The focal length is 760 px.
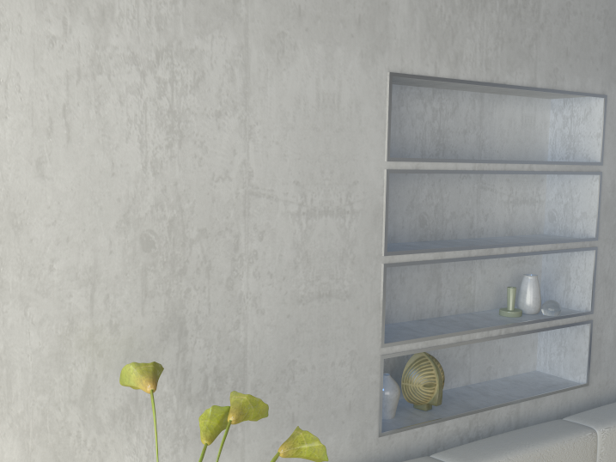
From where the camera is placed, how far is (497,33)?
7.22ft

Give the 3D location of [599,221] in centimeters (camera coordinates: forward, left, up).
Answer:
(255, -98, 3)

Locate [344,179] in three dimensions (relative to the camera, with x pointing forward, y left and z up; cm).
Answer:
(194, -9, 13)

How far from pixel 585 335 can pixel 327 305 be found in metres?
1.12

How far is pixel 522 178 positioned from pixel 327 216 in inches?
39.7

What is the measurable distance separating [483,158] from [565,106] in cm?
38

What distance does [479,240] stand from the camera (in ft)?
8.13

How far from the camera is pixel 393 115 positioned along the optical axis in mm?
2288

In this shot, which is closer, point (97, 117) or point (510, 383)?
point (97, 117)

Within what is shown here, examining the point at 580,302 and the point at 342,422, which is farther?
the point at 580,302

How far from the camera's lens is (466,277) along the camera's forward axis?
253cm

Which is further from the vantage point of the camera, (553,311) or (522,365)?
(522,365)

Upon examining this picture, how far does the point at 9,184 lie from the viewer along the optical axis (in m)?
1.49

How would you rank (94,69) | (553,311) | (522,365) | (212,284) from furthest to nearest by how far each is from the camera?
(522,365), (553,311), (212,284), (94,69)

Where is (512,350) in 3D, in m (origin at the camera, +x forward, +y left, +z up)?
(2.69, -0.73, -0.43)

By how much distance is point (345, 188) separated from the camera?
1945 millimetres

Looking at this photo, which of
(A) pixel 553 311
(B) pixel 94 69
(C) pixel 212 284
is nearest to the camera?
(B) pixel 94 69

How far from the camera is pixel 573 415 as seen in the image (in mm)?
2406

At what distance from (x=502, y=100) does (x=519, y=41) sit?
316 millimetres

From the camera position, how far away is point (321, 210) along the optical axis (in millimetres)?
1909

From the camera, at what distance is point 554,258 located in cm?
269

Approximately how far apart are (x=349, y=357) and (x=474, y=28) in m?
0.98

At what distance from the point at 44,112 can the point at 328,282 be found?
2.63 feet
